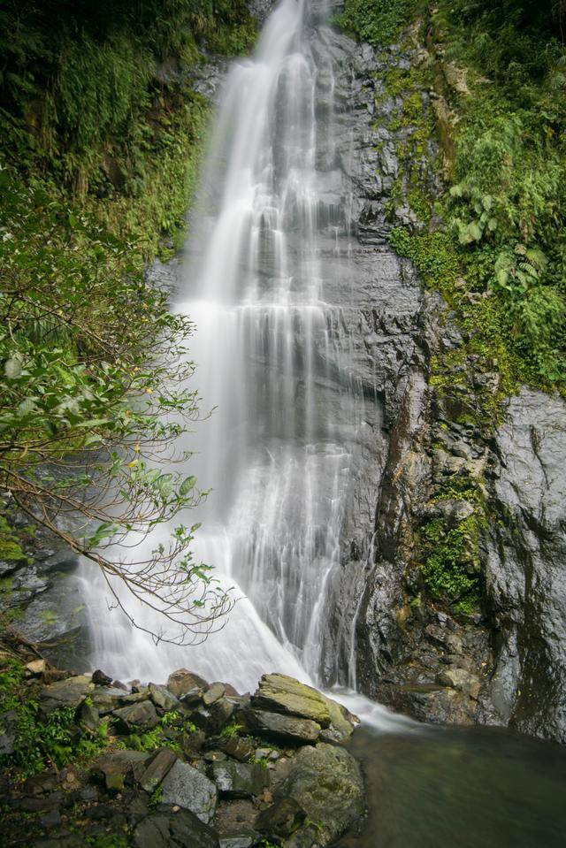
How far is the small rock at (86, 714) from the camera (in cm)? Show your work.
Opposite edges: (87, 701), (88, 730)
Physical size ~ 26.7 cm
Apparent size = sqrt((88 - 87)**2 + (730 - 701)**2) = 29 px
Focal length ~ 510 px
Distance = focal length * physical size / apparent size = 510 * 26.7 / 29 = 469.6 cm
